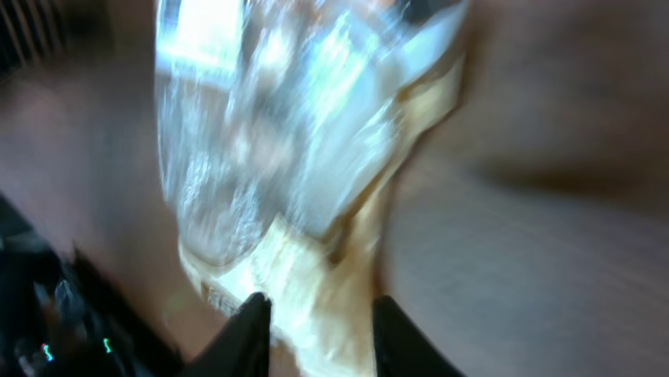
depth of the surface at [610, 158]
The surface at [610, 158] sits about 95mm away.
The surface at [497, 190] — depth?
I'd say 116mm.
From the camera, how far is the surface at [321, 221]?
Somewhere near 149mm.
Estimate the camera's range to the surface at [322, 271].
It's 154mm away.
